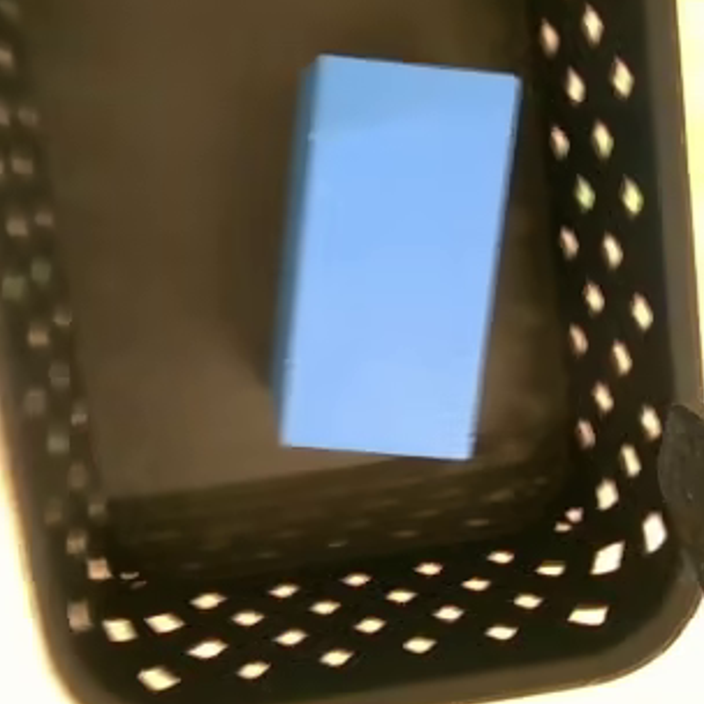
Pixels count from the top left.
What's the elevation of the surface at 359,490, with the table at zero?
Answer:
Measured up from the table, the surface at 359,490 is at 0.0 cm.
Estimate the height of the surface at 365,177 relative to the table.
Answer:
Measured up from the table, the surface at 365,177 is at 4.5 cm.
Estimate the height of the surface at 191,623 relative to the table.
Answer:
Measured up from the table, the surface at 191,623 is at 2.4 cm.
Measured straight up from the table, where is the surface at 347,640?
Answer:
Measured up from the table, the surface at 347,640 is at 3.7 cm.
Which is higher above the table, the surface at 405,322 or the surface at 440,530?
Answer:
Of the surface at 405,322 and the surface at 440,530, the surface at 405,322 is higher.
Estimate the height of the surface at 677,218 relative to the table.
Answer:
Measured up from the table, the surface at 677,218 is at 5.7 cm.
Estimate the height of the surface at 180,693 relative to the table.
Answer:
Relative to the table, the height of the surface at 180,693 is 5.0 cm.
